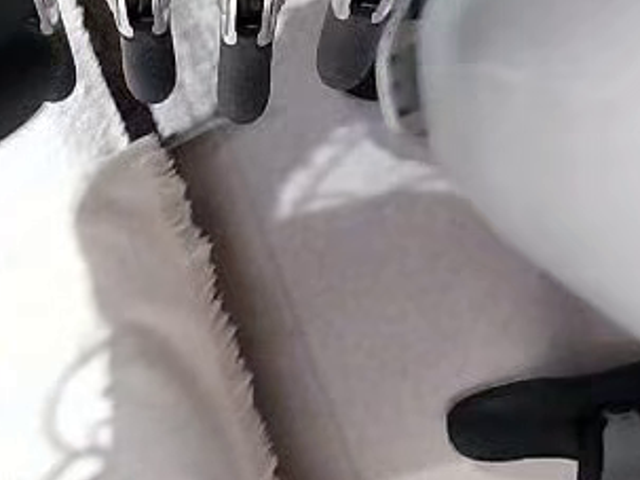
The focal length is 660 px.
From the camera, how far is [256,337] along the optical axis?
2.118ft

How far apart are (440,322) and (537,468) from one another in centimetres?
16.5

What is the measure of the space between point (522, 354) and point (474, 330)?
0.151ft

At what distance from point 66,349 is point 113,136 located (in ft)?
0.491

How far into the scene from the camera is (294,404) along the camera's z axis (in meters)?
0.659

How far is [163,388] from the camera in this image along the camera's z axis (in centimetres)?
45.9

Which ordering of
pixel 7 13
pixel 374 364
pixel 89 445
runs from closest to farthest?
pixel 7 13, pixel 89 445, pixel 374 364

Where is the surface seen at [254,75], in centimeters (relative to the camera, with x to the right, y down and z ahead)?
(-1.8, -4.5, 18.6)

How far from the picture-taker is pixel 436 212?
2.054ft

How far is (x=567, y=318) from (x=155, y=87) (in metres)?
0.543

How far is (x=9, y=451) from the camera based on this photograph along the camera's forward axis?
403mm

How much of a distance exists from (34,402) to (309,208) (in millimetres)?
307

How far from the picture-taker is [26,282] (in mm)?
409

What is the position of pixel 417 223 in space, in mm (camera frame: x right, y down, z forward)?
(81, -14, 627)

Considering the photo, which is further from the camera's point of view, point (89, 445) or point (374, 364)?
point (374, 364)

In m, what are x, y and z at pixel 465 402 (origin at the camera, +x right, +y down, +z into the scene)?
(0.128, 0.150, 0.659)

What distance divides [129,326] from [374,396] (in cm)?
29.1

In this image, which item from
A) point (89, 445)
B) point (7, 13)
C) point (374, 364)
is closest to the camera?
point (7, 13)

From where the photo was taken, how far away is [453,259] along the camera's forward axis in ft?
2.080

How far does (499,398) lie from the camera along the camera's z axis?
64.2 cm

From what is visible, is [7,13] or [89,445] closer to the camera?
[7,13]

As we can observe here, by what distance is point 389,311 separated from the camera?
642mm
